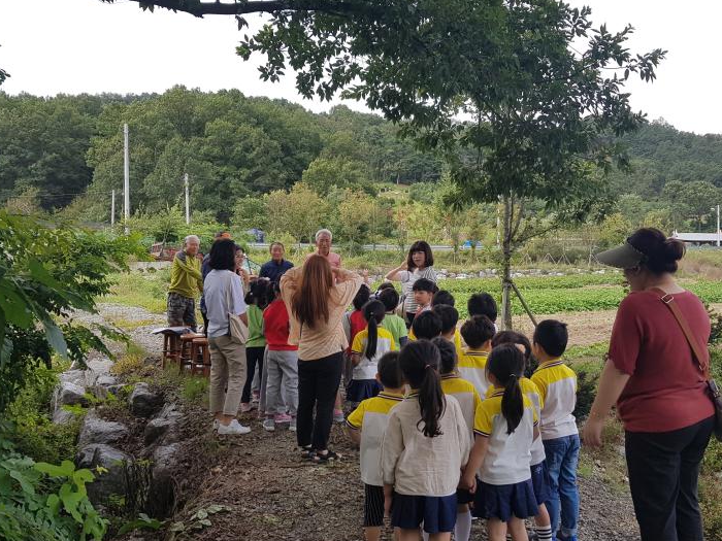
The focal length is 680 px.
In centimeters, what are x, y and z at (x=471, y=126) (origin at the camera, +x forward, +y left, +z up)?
(751, -123, 160)

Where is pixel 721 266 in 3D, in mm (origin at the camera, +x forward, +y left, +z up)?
(35818, -19565, 237)

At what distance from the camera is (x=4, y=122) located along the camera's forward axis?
2338 inches

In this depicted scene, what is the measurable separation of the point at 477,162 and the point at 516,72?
206cm

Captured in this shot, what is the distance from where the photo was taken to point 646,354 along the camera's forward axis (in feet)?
10.1

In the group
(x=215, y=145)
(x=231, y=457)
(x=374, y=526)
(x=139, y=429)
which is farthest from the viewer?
(x=215, y=145)

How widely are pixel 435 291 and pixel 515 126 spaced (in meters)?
2.19

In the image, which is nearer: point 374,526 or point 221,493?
point 374,526

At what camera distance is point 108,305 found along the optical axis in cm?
1930

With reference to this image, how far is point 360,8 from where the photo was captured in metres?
6.10

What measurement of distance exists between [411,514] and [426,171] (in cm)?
6852

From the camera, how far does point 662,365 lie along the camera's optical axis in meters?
3.05

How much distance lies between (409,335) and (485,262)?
28.2m

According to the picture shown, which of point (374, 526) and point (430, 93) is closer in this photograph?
point (374, 526)

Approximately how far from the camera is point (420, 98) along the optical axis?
6.94m

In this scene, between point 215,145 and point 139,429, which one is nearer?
point 139,429

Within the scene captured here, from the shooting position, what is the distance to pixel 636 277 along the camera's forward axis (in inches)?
126

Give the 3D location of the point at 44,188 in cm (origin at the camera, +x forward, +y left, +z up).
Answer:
(6193, 2795, 727)

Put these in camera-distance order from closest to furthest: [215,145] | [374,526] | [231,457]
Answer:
[374,526], [231,457], [215,145]

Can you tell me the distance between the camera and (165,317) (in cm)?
1683

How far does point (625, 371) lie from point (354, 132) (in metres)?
75.0

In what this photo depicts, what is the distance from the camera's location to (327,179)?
52.9 meters

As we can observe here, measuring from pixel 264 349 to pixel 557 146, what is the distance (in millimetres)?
3531
